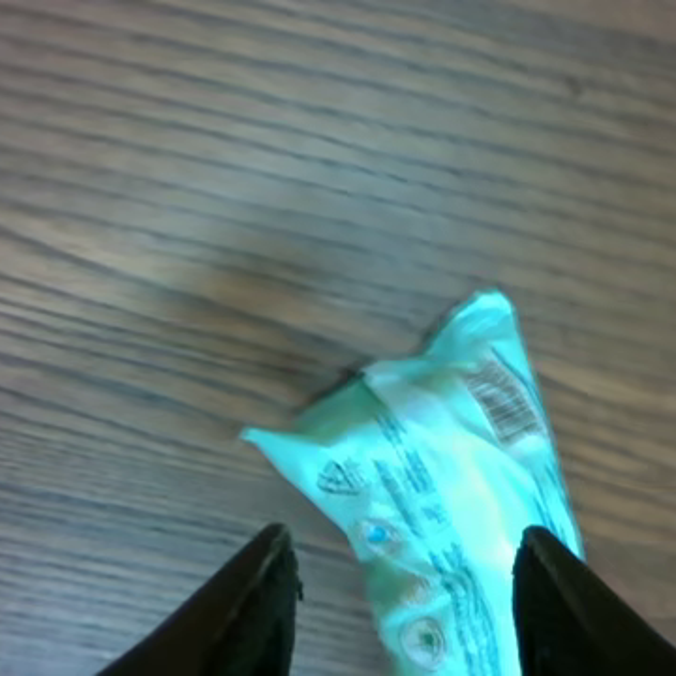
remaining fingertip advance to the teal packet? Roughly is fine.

approximately 0.05 meters

